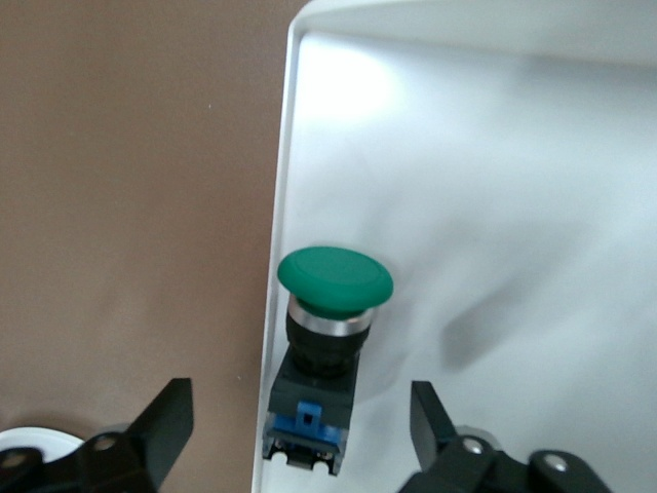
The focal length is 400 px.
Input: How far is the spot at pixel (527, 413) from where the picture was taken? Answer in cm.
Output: Approximately 25.1 cm.
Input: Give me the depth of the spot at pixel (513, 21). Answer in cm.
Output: Roughly 19.3 cm.
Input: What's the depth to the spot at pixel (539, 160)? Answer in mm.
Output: It's 209 mm away.
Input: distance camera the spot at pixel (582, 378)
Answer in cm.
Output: I'd say 23.9 cm.
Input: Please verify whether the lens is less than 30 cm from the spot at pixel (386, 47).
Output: Yes
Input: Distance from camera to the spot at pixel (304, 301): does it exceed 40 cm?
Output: No
